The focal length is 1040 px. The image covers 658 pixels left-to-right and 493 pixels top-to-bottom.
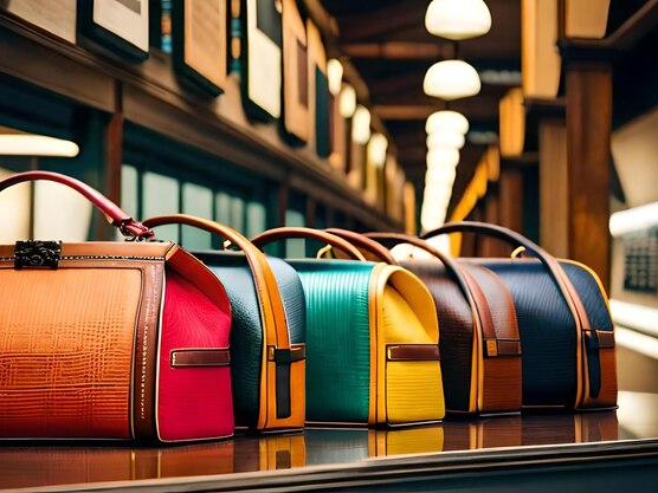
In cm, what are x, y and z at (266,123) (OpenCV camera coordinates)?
(-20, -41, 341)

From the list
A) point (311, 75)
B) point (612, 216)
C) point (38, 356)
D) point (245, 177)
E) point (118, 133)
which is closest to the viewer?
point (38, 356)

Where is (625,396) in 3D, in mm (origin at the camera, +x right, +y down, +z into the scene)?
(712, 361, 2495)

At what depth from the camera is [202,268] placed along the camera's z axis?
1.47 m

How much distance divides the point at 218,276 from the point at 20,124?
2.15 feet

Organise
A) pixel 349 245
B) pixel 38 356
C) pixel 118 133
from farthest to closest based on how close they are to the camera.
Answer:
pixel 118 133
pixel 349 245
pixel 38 356

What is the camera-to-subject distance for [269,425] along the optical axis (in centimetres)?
156

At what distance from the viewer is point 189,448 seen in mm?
1399

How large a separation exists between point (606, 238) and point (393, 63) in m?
1.38

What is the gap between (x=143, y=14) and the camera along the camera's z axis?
2.34 metres

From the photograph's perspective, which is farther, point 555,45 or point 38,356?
point 555,45

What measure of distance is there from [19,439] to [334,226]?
387cm

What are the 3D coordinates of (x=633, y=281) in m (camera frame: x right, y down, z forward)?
(1.38, 0.16, 4.71)

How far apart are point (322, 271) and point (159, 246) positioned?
1.31 ft

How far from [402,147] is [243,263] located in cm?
574

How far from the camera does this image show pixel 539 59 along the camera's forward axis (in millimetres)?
5054

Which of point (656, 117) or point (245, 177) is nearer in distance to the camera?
point (245, 177)

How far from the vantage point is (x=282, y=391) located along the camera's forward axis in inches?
61.4

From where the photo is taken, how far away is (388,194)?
7.12 meters

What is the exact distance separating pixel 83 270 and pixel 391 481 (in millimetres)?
510

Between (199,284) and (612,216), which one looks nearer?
(199,284)

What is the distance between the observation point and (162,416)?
1.39 m

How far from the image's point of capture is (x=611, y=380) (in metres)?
2.08
